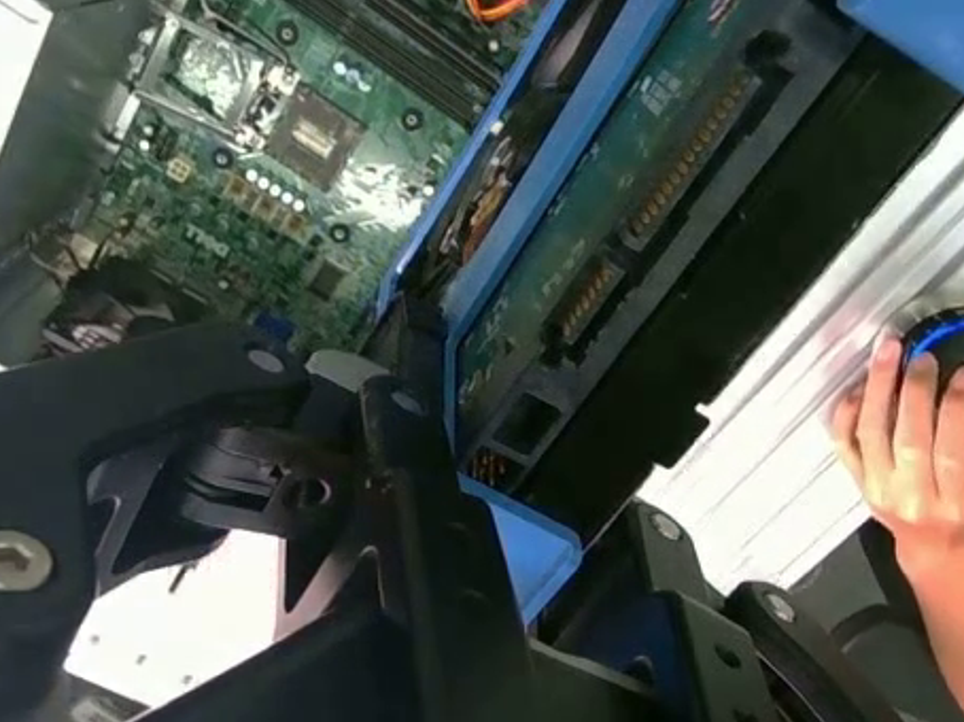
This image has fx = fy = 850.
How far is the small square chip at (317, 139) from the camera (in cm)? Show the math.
Real size ~ 4.0 cm
Opposite edges: (281, 116), (347, 159)
Apparent size = sqrt((347 - 281)**2 + (159 - 116)**2) = 79 px
Depth = focal length * real size / apparent size = 850 * 4.0 / 79 = 43.0 cm
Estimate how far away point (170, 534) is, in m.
0.102
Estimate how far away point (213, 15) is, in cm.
40.8
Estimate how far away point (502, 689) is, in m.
0.072
